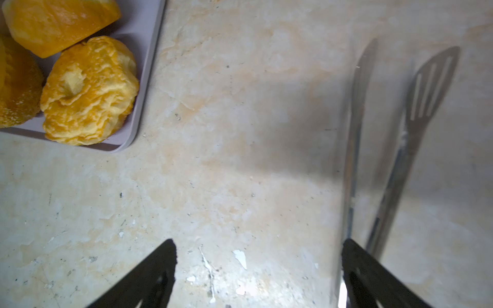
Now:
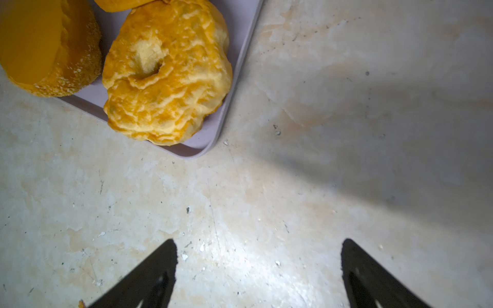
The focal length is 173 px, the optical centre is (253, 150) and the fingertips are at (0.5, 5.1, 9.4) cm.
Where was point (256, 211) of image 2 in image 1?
[170, 179]
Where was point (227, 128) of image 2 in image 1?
[144, 124]
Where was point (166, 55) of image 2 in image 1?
[85, 78]
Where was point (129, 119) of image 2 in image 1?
[61, 129]
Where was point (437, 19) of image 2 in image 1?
[260, 26]
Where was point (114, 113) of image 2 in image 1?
[49, 127]
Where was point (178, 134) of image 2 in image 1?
[100, 132]
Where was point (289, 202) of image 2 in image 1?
[191, 165]
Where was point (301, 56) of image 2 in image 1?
[187, 64]
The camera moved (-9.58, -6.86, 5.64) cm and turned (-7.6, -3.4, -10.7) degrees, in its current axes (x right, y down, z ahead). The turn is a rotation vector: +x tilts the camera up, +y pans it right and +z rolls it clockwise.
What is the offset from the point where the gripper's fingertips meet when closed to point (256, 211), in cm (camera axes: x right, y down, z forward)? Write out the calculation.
Same point in image 1: (170, 179)
Lens distortion: small
With the camera's turn undone = (170, 179) rotated by (7.6, 3.4, 10.7) degrees = (181, 141)
Shift in x = 181 - 256 = -75 px
Pixels from centre = 181 - 253 = -72 px
Depth = (focal length × move right - pixels from centre × move ahead) / shift = (173 × (-9.58) - (-72) × 5.64) / (-75) = (-1657.34 - (-406.08)) / (-75) = -1251.26 / (-75) = 16.7 cm
Right of the camera ≈ 0.2 cm
Down from the camera ≈ 5.5 cm
From the fingertips = (right, down, depth) - fingertips = (0.2, 5.5, 16.7) - (0.5, 5.1, 9.4) = (-0.3, 0.4, 7.3) cm
Would closing now pinch that exact spot? no
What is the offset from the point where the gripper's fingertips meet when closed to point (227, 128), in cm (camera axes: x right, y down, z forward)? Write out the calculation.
Same point in image 1: (144, 124)
Lens distortion: small
With the camera's turn undone = (144, 124) rotated by (7.6, 3.4, 10.7) degrees = (163, 82)
Shift in x = 163 - 227 = -64 px
Pixels from centre = 163 - 253 = -90 px
Depth = (focal length × move right - pixels from centre × move ahead) / shift = (173 × (-9.58) - (-90) × 5.64) / (-64) = (-1657.34 - (-507.6)) / (-64) = -1149.74 / (-64) = 18.0 cm
Right of the camera = (x - centre x) × depth / focal length = (227 - 253) × 18.0 / 173 = -2.7 cm
Down from the camera = (y - centre y) × depth / focal length = (128 - 150) × 18.0 / 173 = -2.3 cm
From the fingertips = (right, down, depth) - fingertips = (-2.7, -2.3, 18.0) - (0.5, 5.1, 9.4) = (-3.2, -7.4, 8.6) cm
Would closing now pinch that exact spot? no
